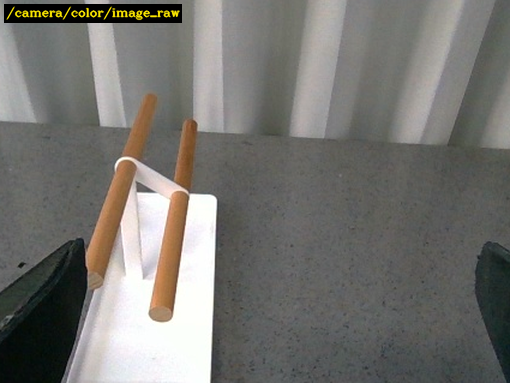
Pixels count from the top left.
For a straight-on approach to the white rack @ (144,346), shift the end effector 0.082 metres left and 0.258 metres down.
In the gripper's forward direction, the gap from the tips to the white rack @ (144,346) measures 0.185 metres.
